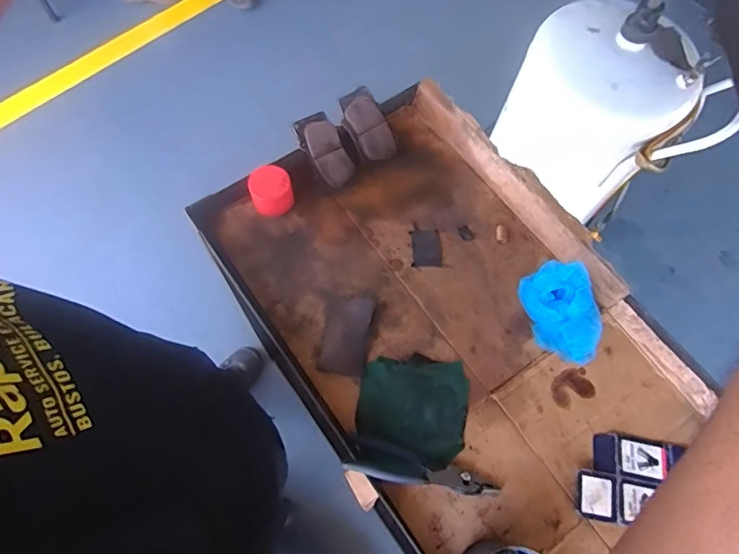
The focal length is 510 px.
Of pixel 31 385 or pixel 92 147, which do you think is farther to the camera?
pixel 92 147

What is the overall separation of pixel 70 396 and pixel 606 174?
1.259 meters

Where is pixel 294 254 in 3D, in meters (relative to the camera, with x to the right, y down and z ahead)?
(-0.116, -0.035, 0.792)

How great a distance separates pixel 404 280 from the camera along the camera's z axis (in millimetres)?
769

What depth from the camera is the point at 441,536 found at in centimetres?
63.7

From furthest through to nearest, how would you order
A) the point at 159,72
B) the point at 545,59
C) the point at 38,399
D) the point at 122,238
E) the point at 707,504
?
the point at 159,72
the point at 122,238
the point at 545,59
the point at 38,399
the point at 707,504

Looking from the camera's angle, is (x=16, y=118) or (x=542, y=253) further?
(x=16, y=118)

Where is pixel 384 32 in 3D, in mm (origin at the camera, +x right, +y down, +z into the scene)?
(63, -1028, 2138)

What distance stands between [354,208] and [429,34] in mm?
1600

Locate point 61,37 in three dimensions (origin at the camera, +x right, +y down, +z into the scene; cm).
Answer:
(-126.2, -98.0, 205.6)

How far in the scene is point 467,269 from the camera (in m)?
0.780

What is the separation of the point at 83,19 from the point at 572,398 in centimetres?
234.4

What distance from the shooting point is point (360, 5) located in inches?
85.72

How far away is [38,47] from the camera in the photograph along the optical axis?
6.651 feet

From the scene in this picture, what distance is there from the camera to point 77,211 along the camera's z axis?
68.82 inches

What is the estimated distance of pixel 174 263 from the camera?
1748mm

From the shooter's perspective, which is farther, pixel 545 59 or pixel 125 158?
pixel 125 158

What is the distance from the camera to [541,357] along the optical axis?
72.9cm

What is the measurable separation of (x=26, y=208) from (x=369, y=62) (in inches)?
55.54

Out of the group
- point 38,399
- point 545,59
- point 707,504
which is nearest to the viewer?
point 707,504

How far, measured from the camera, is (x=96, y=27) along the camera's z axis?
82.21 inches

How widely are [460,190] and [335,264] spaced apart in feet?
0.808

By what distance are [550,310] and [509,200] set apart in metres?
0.194
